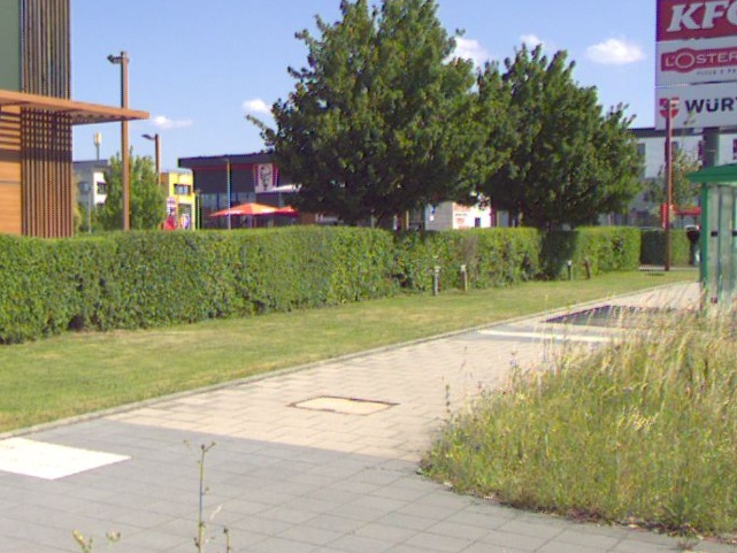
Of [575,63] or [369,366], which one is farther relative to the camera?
[575,63]

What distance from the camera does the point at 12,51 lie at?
22.3 m

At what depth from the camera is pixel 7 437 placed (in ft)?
27.0

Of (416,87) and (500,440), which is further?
(416,87)

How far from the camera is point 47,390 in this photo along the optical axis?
34.1ft

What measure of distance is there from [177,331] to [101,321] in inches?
43.5

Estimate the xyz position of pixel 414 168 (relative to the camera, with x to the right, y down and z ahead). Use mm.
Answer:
(886, -2151, 24561)

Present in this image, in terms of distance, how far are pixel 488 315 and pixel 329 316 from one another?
8.63 feet

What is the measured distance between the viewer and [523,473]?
7.39 metres

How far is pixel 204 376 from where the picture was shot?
11595 mm

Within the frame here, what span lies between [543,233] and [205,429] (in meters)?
24.9

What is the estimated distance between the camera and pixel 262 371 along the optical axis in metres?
12.1

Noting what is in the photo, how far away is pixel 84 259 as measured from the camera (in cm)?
1512

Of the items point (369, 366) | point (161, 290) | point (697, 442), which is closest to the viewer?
point (697, 442)

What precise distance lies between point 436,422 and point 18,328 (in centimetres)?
672

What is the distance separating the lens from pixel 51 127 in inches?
918

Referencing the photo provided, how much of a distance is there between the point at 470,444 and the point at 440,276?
60.8ft

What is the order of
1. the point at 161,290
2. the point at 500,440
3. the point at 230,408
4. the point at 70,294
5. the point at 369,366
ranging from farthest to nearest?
1. the point at 161,290
2. the point at 70,294
3. the point at 369,366
4. the point at 230,408
5. the point at 500,440

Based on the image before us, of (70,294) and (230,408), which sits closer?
(230,408)

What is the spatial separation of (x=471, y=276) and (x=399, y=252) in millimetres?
2225

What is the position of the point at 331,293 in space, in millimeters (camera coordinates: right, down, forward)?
(-726, 316, 21889)

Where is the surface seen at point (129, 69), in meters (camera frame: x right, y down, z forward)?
(-5.79, -4.92, 27.56)

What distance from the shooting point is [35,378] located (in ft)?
36.5
